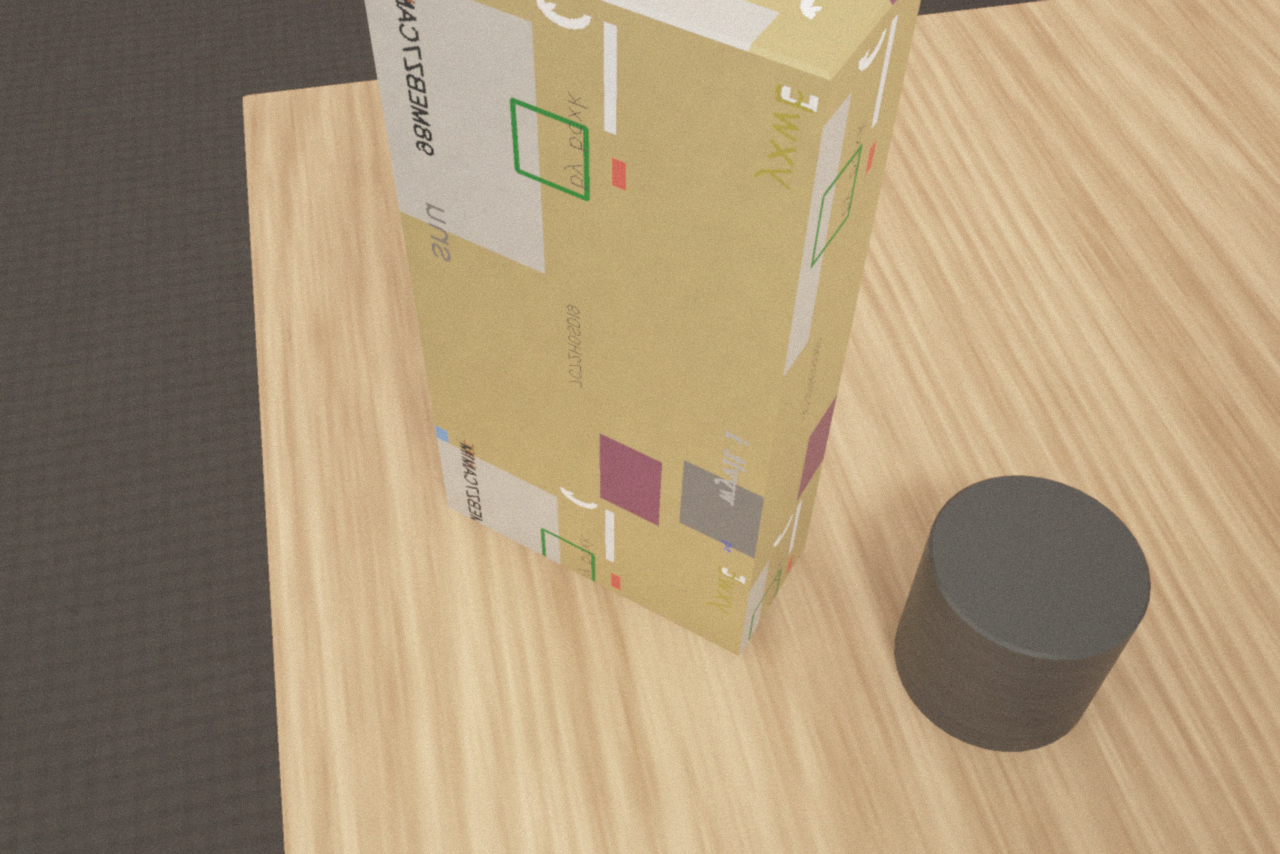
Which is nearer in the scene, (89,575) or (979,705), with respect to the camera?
(979,705)

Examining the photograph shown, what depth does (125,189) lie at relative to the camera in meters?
1.546

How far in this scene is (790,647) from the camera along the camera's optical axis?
0.313m

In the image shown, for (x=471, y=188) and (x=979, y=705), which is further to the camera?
(x=979, y=705)

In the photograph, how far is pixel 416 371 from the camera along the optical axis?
36.8 cm

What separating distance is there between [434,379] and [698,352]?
0.081 meters

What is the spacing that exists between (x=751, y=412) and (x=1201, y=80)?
311 millimetres

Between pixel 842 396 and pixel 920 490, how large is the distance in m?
0.037

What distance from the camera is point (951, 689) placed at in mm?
286

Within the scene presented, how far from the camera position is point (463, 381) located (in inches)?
11.41

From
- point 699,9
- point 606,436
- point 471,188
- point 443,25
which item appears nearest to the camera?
point 699,9

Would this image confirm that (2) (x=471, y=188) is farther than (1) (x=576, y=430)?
No

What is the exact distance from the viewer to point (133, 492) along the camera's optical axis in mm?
1261

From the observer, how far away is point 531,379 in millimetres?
275

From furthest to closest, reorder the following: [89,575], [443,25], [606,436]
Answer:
[89,575] > [606,436] > [443,25]

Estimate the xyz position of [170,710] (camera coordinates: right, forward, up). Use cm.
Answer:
(-40.8, 111.5, -24.7)

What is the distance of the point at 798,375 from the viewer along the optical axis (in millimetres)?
242

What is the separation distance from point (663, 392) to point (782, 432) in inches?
0.97

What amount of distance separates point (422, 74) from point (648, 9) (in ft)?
0.174

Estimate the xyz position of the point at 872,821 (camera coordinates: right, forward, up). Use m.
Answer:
(0.052, 0.285, -0.088)

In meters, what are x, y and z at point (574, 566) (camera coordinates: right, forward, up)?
(-0.016, 0.323, -0.035)

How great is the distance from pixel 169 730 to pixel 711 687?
924 millimetres

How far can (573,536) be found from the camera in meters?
0.312
